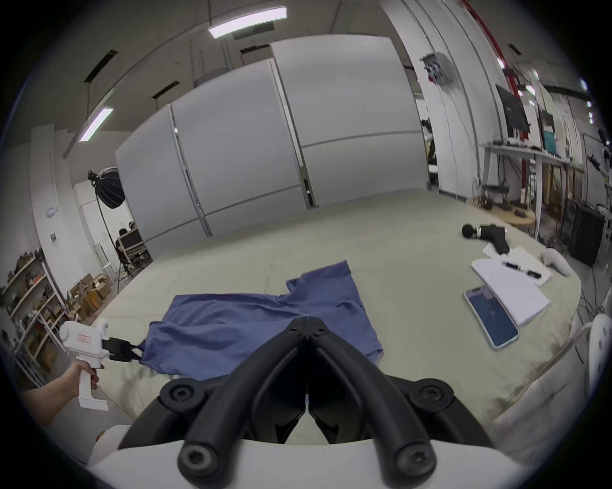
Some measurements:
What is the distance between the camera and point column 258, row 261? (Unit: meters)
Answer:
0.643 metres
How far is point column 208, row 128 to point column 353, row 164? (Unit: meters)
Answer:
1.289 metres
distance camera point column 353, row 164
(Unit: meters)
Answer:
1.391 metres
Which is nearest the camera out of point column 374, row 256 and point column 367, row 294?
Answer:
point column 367, row 294
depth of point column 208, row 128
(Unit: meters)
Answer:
1.202 metres
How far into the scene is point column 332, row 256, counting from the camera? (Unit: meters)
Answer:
0.556 metres
